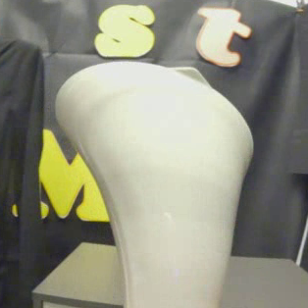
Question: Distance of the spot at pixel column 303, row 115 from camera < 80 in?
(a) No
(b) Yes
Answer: (b)

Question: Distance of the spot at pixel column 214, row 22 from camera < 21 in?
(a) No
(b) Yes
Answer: (a)

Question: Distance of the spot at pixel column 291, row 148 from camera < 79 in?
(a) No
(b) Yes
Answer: (b)

